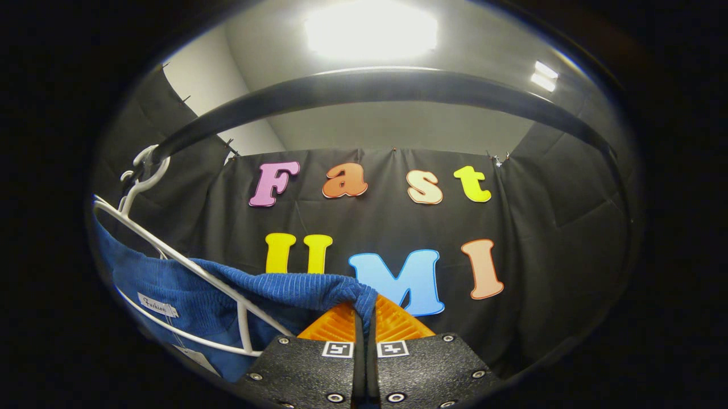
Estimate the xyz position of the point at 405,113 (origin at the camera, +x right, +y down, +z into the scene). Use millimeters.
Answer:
(478, -1269, 1854)

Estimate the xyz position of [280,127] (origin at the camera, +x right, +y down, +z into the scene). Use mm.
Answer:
(-1164, -1261, 2081)

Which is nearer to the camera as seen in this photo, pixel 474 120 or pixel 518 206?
pixel 518 206

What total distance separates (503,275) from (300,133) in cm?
268.6

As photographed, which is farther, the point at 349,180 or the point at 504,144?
the point at 504,144

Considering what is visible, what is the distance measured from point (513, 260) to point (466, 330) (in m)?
0.393

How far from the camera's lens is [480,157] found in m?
0.955

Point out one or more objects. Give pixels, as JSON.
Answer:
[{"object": "white hanger", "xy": [187, 267]}, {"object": "blue garment", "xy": [187, 301]}, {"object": "rail", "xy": [375, 91]}]

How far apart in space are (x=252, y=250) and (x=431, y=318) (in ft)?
2.646

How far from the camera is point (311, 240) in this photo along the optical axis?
737 mm

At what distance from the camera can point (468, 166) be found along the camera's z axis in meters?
0.906

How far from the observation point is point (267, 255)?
0.699 metres

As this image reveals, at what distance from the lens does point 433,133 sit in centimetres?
210.3

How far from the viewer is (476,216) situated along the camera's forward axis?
2.356 feet

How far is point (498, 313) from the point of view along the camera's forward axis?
46.2 cm

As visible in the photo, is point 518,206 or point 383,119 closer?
point 518,206

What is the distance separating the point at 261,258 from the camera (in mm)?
691

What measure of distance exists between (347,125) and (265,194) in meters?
1.719
